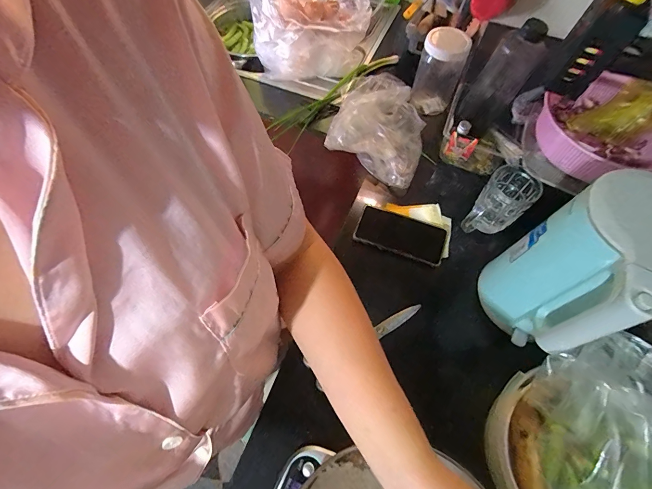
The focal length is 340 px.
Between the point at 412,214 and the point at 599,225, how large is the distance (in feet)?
1.013

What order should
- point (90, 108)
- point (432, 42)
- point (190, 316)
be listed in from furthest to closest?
point (432, 42) > point (190, 316) > point (90, 108)

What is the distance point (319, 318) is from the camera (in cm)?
31.7

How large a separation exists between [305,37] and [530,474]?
2.842 feet

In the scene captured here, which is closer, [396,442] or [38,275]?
[38,275]

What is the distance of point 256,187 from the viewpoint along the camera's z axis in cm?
24.8

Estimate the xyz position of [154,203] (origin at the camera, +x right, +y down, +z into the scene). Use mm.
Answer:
(-92, -22, 180)

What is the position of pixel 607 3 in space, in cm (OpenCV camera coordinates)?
(34.4, -29.4, 41.0)

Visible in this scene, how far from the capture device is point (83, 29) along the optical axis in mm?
152

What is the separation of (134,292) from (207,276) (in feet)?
0.128

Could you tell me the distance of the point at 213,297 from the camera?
0.671ft

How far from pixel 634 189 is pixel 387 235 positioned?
1.100 ft

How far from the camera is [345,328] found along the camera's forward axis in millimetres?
313

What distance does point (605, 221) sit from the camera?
35.2 cm

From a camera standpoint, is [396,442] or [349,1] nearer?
[396,442]

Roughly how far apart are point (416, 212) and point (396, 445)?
1.471 ft

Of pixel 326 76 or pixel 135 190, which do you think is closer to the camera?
pixel 135 190

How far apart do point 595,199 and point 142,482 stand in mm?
490

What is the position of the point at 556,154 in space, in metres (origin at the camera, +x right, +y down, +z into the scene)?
(0.393, -0.154, 0.573)

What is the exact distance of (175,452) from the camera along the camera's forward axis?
22.7cm

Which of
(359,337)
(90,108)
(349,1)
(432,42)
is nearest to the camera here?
(90,108)

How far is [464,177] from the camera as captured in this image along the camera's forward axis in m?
0.707

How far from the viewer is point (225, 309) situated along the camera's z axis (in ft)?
0.679
